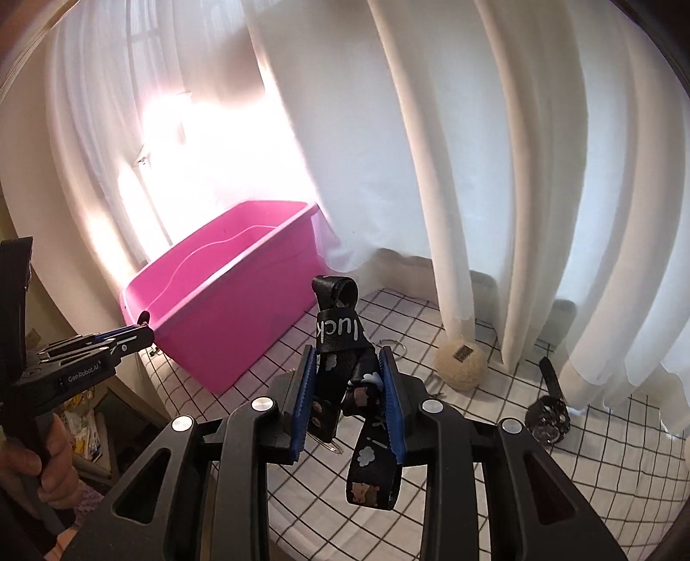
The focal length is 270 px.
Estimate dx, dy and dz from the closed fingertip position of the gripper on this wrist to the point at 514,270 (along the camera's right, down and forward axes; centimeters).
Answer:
(17.4, -6.1, 10.6)

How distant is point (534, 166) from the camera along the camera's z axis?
0.16 m

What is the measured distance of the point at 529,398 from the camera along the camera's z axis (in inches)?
11.05

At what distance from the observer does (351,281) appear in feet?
0.44

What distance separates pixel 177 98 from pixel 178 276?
45.2 centimetres

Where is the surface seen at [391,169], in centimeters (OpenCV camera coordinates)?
(6.8, -18.5, 35.8)

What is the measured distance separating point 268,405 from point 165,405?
469 mm

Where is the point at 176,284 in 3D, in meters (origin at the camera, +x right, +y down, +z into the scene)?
(-0.346, -0.020, 0.461)

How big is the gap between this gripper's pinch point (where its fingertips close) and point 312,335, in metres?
0.33

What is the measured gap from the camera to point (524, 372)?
1.024ft

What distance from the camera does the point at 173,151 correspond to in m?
0.54

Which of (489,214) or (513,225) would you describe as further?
(489,214)

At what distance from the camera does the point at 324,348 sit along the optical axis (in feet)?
0.37

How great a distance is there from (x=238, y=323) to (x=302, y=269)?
14.7cm

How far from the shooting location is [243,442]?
0.06 m

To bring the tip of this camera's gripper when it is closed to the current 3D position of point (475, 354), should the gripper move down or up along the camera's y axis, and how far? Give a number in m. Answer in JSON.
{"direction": "down", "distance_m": 0.042}

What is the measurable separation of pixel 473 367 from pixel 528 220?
0.641 ft

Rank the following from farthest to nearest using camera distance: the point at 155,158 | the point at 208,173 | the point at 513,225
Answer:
the point at 155,158 > the point at 208,173 > the point at 513,225

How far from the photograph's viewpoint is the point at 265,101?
0.39 meters

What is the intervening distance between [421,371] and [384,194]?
0.899 ft

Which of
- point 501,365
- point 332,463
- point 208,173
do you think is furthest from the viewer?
point 208,173

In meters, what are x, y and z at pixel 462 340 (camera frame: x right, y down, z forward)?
(0.159, 0.064, 0.336)

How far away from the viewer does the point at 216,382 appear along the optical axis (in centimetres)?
36.5

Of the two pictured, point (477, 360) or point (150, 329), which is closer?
point (150, 329)

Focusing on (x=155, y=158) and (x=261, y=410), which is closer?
(x=261, y=410)

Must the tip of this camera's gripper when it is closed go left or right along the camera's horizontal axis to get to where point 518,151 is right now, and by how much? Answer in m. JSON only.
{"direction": "right", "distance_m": 0.142}

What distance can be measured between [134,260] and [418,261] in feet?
2.56
